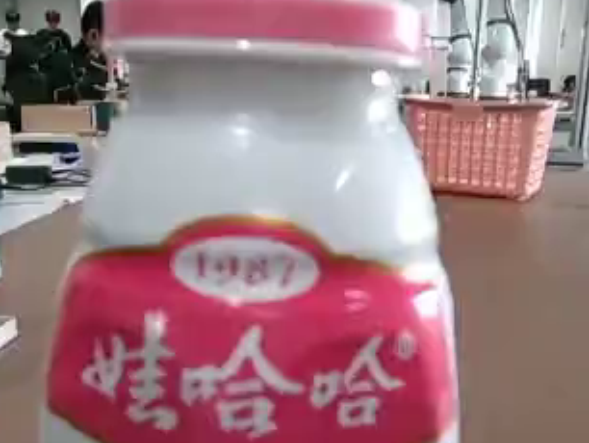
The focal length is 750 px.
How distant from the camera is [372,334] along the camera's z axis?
3.03 inches

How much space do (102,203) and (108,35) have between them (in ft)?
0.061

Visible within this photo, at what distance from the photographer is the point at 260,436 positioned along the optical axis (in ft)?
0.236

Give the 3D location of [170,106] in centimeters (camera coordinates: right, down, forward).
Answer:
(-1.3, -1.2, 8.2)

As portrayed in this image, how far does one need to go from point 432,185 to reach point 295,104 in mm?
1384

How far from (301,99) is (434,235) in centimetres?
2.3

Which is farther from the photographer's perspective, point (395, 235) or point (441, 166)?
point (441, 166)

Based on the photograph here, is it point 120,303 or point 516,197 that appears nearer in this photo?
point 120,303

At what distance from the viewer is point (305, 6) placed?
7.9 centimetres

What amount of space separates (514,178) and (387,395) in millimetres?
1347

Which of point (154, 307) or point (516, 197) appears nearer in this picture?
point (154, 307)

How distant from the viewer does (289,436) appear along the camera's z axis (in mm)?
73

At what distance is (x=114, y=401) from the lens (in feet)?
0.244

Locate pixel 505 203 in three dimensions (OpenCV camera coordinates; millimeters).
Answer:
(369, -30, 1319)

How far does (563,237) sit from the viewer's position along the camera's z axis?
1011 mm

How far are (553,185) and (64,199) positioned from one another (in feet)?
3.126

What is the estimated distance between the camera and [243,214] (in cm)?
7.6

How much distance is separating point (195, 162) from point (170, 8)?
0.62 inches

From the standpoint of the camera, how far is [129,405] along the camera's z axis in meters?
0.074

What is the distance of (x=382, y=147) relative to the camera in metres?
0.086

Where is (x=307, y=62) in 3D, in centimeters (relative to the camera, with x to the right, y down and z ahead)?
(0.1, -1.6, 8.0)
